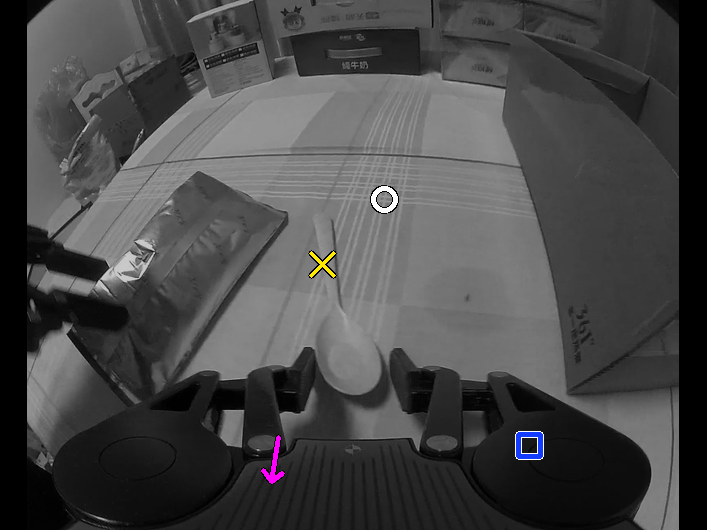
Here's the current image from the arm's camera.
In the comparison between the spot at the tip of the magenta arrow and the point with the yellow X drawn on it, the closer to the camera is the spot at the tip of the magenta arrow.
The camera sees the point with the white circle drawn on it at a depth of 25.3 cm.
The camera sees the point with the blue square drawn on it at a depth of 5.0 cm.
